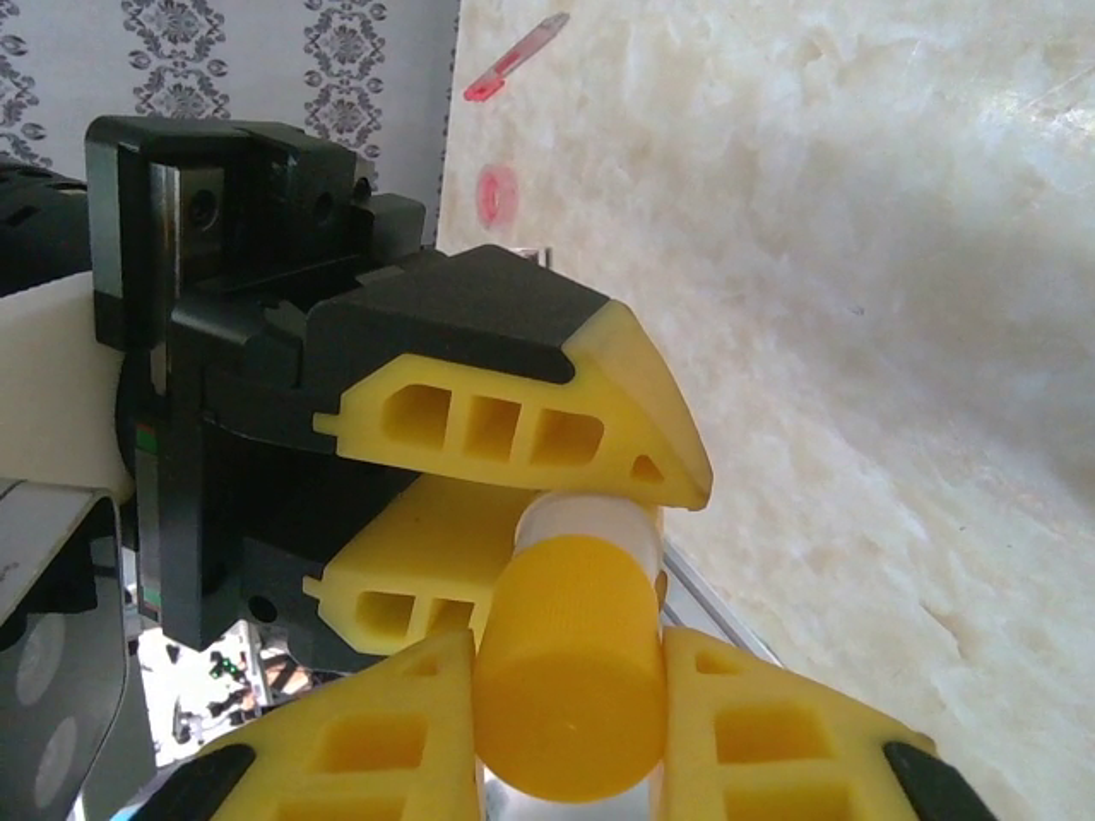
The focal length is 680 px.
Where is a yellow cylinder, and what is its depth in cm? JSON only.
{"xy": [568, 685], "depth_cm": 7.7}
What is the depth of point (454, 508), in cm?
13.4
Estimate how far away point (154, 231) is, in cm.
10.1
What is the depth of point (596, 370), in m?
0.10
